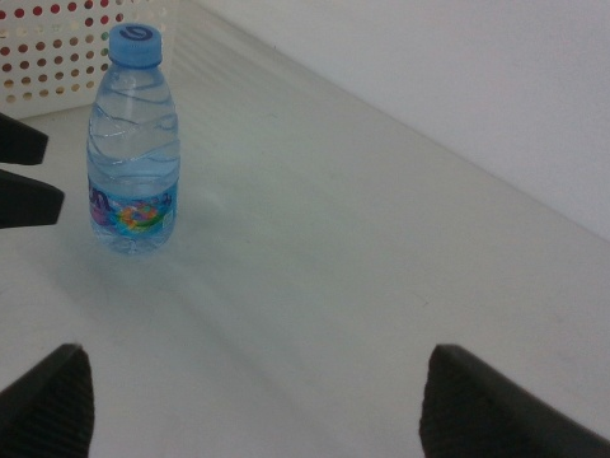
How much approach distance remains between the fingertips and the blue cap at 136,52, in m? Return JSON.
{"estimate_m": 0.251}

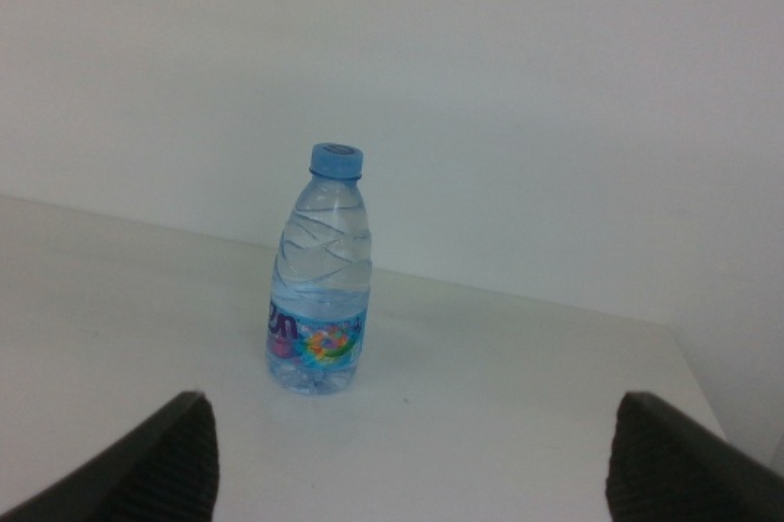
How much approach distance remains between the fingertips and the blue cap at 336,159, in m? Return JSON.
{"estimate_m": 0.303}

